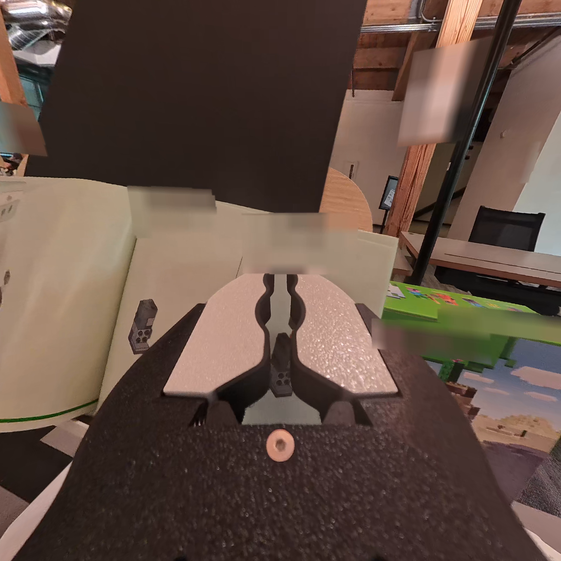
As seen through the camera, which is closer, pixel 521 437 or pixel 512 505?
pixel 521 437

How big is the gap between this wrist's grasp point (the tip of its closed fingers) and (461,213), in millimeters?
6165

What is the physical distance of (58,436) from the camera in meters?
0.324

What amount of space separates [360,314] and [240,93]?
19.1cm

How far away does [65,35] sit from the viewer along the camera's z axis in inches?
9.07

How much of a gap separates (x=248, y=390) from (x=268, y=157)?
6.22 inches

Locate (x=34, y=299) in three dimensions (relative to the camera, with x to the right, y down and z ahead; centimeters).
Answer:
(-17.5, 1.3, 16.8)

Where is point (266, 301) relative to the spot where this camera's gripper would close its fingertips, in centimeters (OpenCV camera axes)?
(-0.6, 1.8, -4.4)

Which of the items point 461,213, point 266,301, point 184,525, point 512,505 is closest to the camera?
point 184,525

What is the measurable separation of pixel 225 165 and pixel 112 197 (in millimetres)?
91

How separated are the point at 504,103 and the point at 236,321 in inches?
252.77

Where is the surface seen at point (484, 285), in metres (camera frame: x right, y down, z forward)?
(1.088, 0.024, 1.252)

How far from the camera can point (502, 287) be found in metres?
1.226

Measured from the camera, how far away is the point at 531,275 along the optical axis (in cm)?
112.7

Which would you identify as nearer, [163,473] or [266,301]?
[163,473]

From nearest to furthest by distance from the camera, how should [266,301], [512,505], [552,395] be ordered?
1. [266,301]
2. [552,395]
3. [512,505]

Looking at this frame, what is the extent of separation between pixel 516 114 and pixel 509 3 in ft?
15.106

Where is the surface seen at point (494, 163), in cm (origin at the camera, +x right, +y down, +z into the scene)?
(370.7, -202.9, 407.1)

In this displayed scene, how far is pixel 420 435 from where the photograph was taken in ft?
0.179

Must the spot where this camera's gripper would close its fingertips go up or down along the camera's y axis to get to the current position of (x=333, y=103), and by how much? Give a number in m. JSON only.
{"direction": "up", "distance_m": 0.116}

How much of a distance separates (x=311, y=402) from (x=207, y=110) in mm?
215

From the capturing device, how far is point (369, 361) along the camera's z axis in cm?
7.2

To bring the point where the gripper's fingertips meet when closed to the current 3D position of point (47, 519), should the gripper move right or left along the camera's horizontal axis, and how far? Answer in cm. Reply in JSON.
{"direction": "left", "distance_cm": 4.3}

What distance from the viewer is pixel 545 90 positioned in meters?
3.233

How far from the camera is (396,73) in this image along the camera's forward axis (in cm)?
498.3

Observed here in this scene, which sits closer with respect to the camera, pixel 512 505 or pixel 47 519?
pixel 47 519

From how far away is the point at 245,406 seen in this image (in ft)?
0.239
